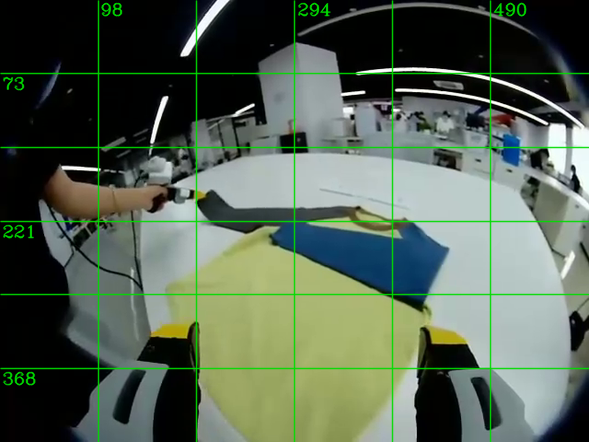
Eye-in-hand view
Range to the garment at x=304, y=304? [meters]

0.243

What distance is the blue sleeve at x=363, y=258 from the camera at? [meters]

0.297

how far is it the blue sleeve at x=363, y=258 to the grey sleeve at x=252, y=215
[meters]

0.326

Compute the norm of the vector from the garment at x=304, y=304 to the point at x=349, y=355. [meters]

0.092

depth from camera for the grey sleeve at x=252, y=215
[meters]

0.507

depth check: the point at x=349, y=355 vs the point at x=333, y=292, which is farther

point at x=333, y=292

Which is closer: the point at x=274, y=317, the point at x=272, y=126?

point at x=274, y=317

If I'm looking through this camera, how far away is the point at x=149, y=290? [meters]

0.296

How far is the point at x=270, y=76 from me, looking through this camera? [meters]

2.538

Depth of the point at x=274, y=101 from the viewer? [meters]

2.783

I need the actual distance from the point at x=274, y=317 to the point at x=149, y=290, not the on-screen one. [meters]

0.285

